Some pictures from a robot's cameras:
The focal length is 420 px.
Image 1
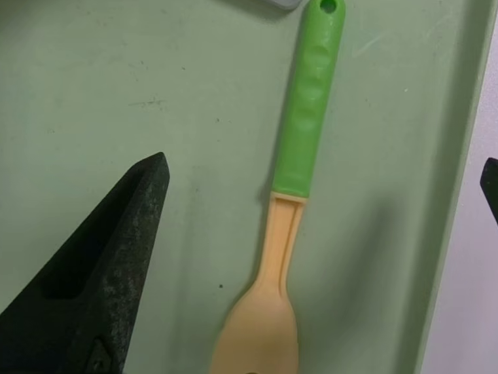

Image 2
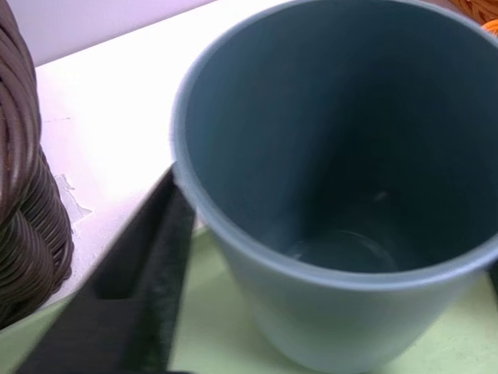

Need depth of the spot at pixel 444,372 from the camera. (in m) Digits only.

0.144

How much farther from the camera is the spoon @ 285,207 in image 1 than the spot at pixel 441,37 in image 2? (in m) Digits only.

0.072

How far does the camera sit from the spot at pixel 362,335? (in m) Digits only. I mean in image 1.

0.177

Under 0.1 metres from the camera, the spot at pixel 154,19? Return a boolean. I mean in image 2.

false

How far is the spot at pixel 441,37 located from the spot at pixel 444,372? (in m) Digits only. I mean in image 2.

0.116

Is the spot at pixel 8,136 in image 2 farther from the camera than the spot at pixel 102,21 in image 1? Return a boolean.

false

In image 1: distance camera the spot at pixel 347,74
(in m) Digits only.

0.162

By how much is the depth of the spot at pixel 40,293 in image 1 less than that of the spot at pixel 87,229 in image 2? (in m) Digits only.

0.122

